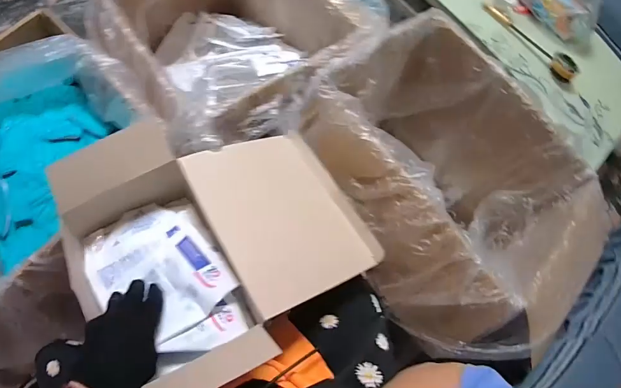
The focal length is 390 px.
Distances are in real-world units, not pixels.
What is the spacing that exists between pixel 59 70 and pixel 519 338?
1.020m

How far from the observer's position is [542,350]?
625mm

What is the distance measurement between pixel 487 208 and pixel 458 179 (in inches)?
4.44

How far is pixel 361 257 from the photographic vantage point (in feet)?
1.701

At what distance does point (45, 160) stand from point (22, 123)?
0.135 m

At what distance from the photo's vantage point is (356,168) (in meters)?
0.670

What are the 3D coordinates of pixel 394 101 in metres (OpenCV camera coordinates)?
(0.230, -0.247, 1.022)

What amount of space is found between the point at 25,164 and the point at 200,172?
412 millimetres

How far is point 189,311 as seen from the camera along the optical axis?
479mm

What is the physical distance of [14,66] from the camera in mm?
611

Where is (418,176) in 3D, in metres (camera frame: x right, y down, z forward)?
(0.176, -0.028, 0.624)

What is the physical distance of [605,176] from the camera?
1362mm

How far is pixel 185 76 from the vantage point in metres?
0.847

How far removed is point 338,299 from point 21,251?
59.5 cm

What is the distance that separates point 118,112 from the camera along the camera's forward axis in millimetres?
647

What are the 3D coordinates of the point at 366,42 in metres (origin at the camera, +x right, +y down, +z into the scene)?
(0.111, -0.288, 0.708)

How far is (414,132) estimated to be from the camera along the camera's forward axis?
3.422 feet
